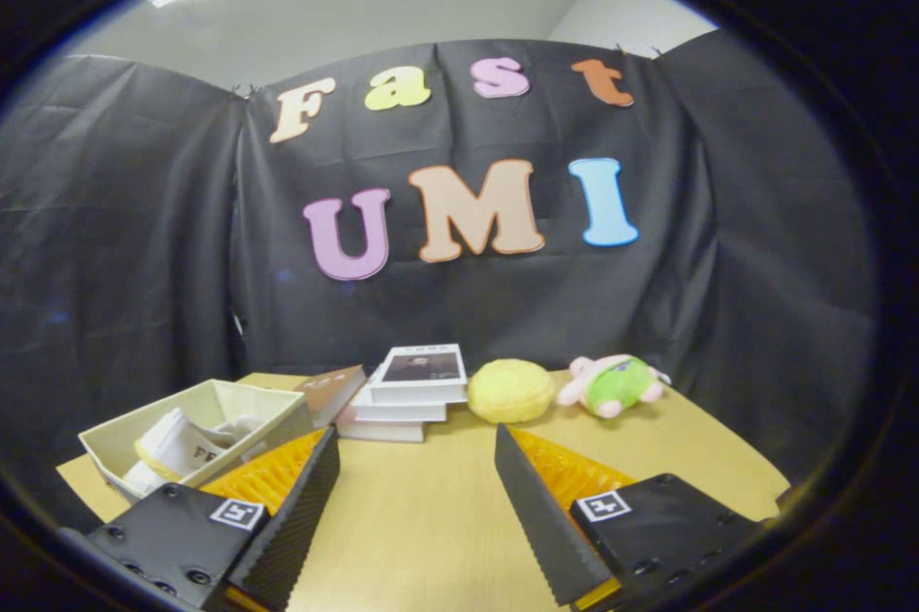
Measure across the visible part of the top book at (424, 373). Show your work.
Real size ≈ 17.5 cm
Edge pixels: (373, 375), (464, 372)
Apparent size = √((464 - 373)² + (375 - 372)²) = 91 px
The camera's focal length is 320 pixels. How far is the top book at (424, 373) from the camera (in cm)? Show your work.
Distance = focal length · real size / apparent size = 320 · 17.5 / 91 = 61.5 cm
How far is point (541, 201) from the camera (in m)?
0.868
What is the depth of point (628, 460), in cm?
34.4
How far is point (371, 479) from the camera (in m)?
0.408
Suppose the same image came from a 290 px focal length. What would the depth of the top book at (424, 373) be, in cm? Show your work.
Distance = focal length · real size / apparent size = 290 · 17.5 / 91 = 55.8 cm
